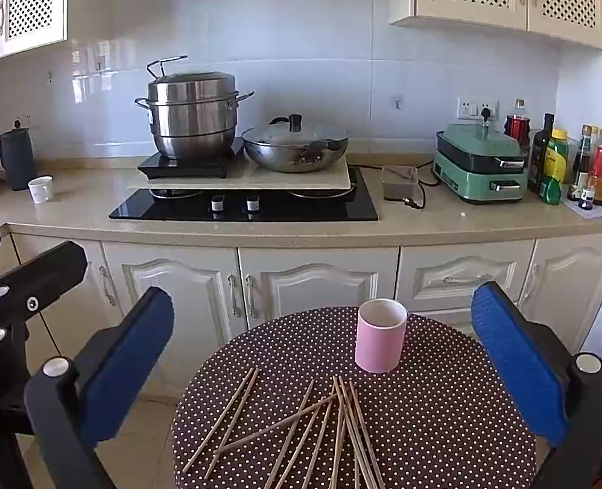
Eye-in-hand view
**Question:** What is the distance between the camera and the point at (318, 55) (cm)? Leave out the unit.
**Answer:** 120.3

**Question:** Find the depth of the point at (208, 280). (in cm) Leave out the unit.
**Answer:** 99.1

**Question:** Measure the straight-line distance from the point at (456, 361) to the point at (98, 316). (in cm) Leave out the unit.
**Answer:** 107.0

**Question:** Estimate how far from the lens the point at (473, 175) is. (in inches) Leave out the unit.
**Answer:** 37.9

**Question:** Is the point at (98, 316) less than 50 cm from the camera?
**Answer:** Nope.

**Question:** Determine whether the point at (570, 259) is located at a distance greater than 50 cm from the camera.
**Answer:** Yep.

